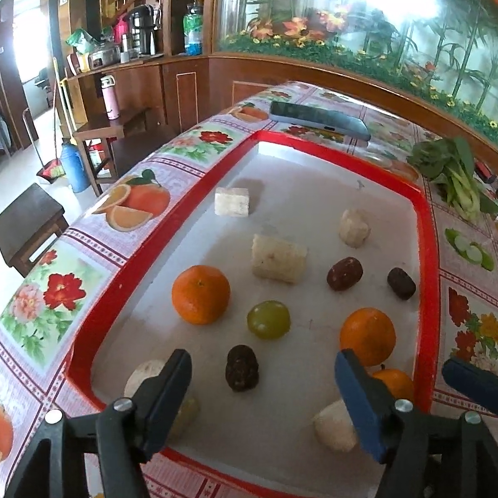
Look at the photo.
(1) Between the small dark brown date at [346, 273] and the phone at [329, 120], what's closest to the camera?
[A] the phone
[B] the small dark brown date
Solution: [B] the small dark brown date
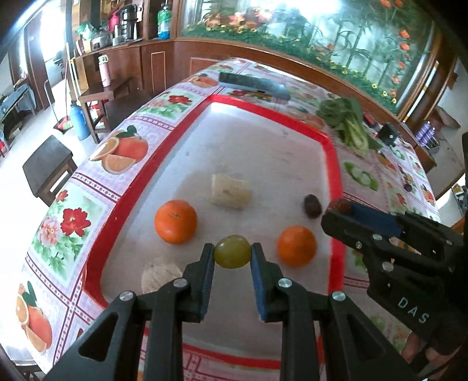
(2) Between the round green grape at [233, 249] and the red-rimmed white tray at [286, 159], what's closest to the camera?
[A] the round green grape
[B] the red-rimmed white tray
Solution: [A] the round green grape
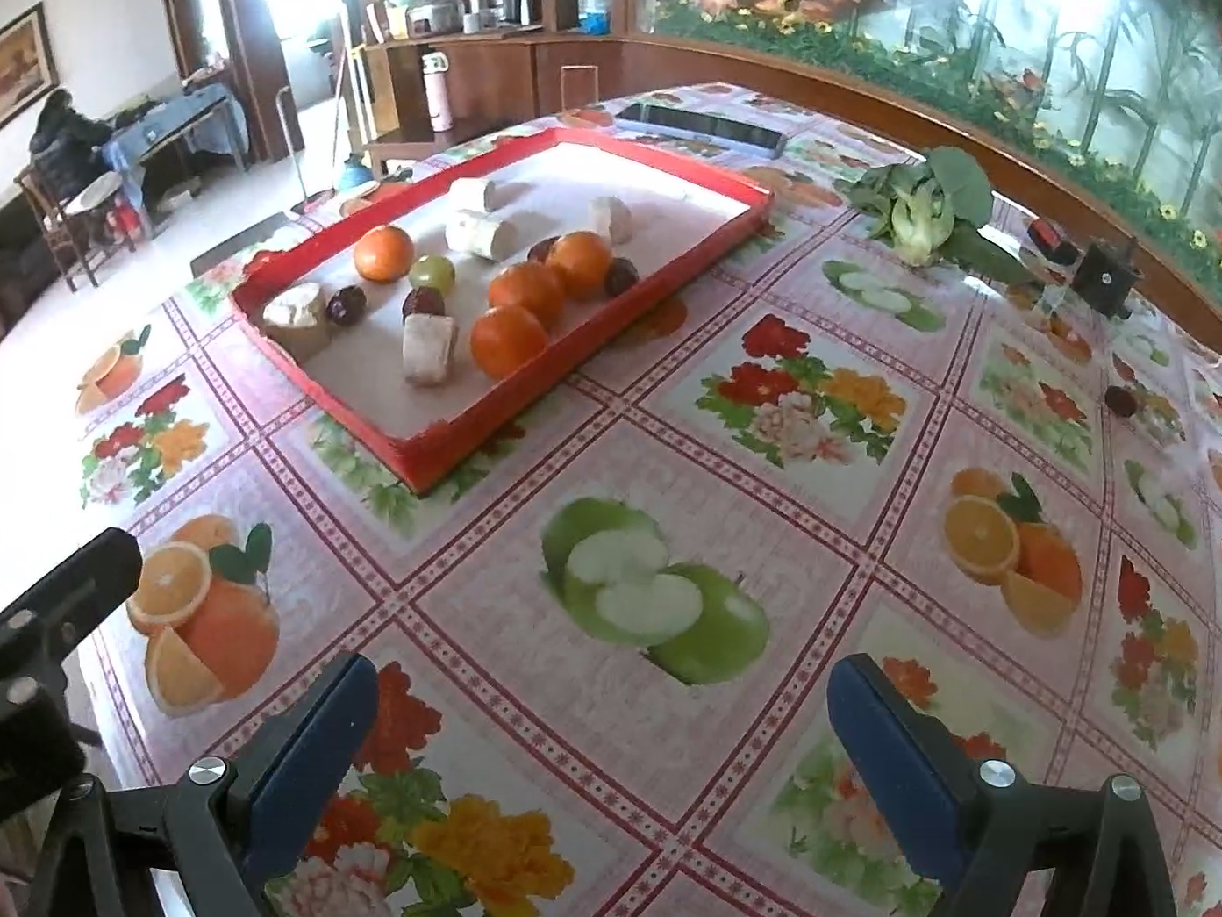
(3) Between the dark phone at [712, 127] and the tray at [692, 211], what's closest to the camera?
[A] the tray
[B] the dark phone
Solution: [A] the tray
